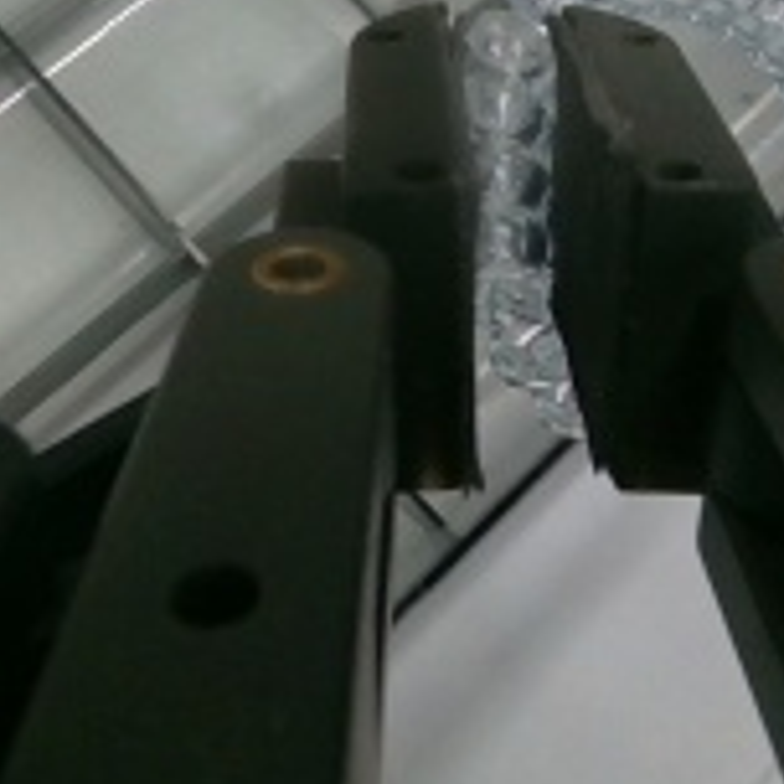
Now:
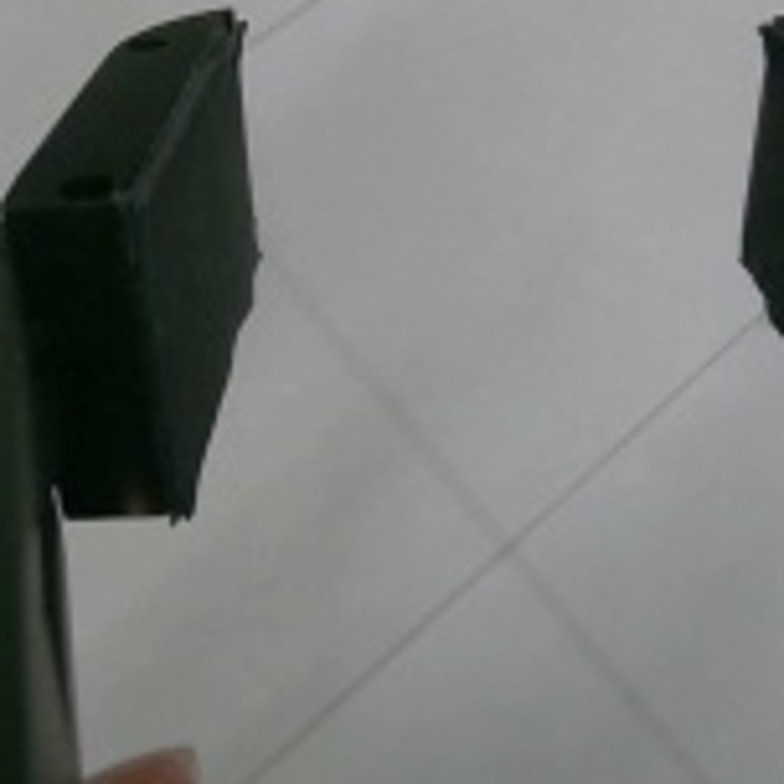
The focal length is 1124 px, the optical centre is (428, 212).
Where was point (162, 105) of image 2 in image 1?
on the gripper
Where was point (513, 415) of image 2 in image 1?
out of view
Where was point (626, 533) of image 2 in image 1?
out of view
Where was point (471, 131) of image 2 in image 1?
out of view
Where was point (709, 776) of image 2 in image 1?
out of view
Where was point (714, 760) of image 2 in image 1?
out of view
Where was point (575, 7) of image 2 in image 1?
out of view
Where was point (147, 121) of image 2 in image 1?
on the gripper
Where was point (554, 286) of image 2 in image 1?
out of view
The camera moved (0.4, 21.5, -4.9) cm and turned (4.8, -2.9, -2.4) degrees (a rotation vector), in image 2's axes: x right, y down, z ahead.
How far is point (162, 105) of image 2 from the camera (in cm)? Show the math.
In image 1: it moves with the camera, so can't triangulate
Depth: about 9.6 cm
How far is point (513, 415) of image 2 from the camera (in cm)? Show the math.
In image 1: out of view, so can't triangulate
Depth: about 17.9 cm
